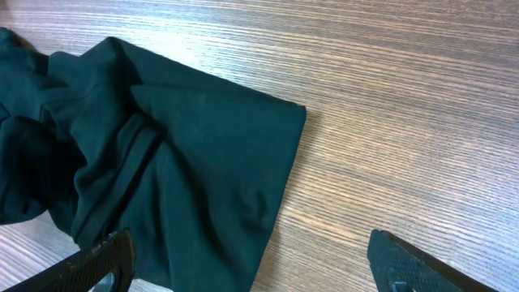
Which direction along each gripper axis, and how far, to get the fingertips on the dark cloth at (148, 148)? left by 0.098 metres, down by 0.030 metres and forward by 0.140 metres
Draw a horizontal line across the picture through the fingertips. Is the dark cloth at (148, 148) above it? yes
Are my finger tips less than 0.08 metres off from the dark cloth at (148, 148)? no
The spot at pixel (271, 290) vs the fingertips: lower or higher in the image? lower
